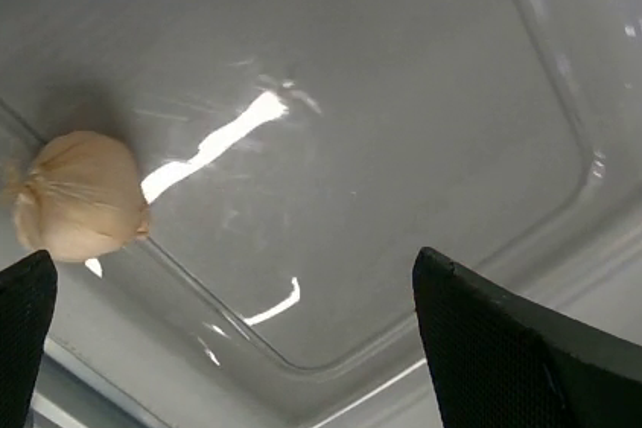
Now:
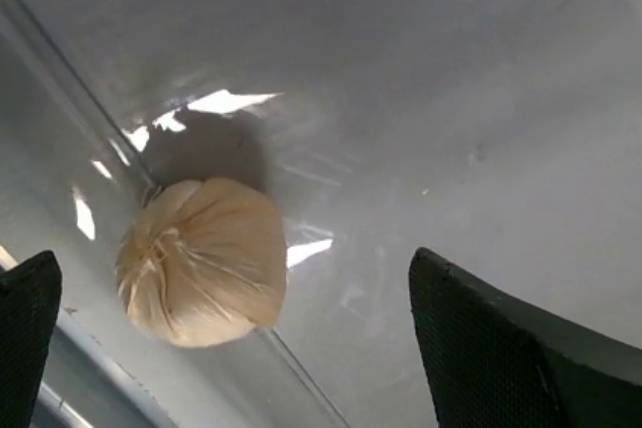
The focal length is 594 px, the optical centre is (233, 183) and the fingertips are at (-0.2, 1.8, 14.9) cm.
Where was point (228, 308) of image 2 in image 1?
[80, 224]
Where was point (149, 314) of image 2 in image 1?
[31, 237]
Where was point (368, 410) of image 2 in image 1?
[286, 330]
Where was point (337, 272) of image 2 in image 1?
[214, 196]
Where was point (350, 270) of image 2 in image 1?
[224, 193]
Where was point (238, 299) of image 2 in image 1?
[85, 216]
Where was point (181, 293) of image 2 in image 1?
[48, 217]
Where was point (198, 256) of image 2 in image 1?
[54, 187]
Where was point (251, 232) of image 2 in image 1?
[97, 166]
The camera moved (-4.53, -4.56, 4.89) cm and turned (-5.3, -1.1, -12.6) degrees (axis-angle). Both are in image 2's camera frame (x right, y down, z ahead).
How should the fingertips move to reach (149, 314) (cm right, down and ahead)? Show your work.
Match in image 1: (31, 237)
Lens distortion: small
With the camera's turn undone = (31, 237) rotated by (5.3, 1.1, 12.6) degrees = (43, 138)
Disparity in y = 138 - 314 = -176 px
Pixels from centre = 138 - 183 = -45 px
Depth = (focal length · move down - pixels from centre · move ahead) / disparity = (594 · (-4.56) - (-45) · 4.89) / (-176) = (-2708.64 - (-220.05)) / (-176) = -2488.59 / (-176) = 14.1 cm
Right of the camera = (x - centre x) · depth / focal length = (149 - 233) · 14.1 / 594 = -2.0 cm
Down from the camera = (y - centre y) · depth / focal length = (314 - 183) · 14.1 / 594 = 3.1 cm
From the fingertips = (right, down, depth) - fingertips = (-2.0, 3.1, 14.1) - (-0.2, 1.8, 14.9) = (-1.8, 1.3, -0.8) cm
Between the fingers? yes
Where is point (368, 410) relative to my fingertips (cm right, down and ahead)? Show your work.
Match in image 1: (286, 330)
Lens distortion: small
With the camera's turn undone = (286, 330) rotated by (5.3, 1.1, 12.6) degrees = (269, 282)
Disparity in y = 282 - 410 = -128 px
Pixels from centre = 282 - 183 = 99 px
Depth = (focal length · move down - pixels from centre · move ahead) / disparity = (594 · (-4.56) - 99 · 4.89) / (-128) = (-2708.64 - 484.11) / (-128) = -3192.75 / (-128) = 24.9 cm
Right of the camera ≈ 5.8 cm
Down from the camera ≈ 9.7 cm
From the fingertips = (right, down, depth) - fingertips = (5.8, 9.7, 24.9) - (-0.2, 1.8, 14.9) = (6.0, 7.9, 10.0) cm
Between the fingers? no
